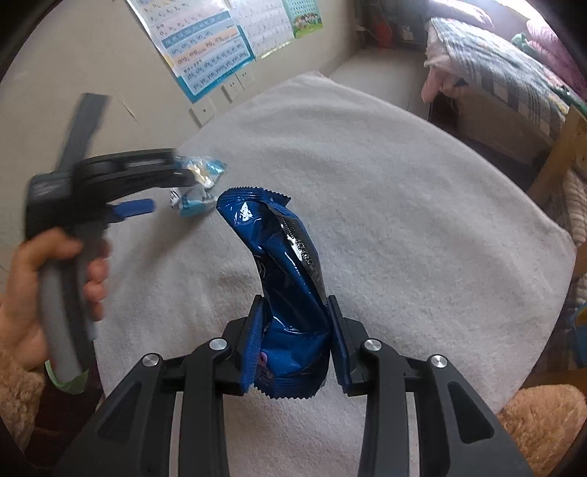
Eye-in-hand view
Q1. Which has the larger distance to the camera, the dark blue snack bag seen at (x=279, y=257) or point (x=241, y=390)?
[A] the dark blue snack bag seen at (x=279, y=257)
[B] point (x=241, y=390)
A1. A

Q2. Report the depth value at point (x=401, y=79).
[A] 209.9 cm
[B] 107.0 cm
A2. B

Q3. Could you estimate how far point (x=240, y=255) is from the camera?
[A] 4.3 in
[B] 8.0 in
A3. B

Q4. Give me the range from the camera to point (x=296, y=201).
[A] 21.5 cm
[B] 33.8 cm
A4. A

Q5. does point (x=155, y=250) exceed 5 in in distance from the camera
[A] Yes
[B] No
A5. A

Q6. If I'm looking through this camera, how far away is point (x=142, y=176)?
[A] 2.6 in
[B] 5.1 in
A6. B

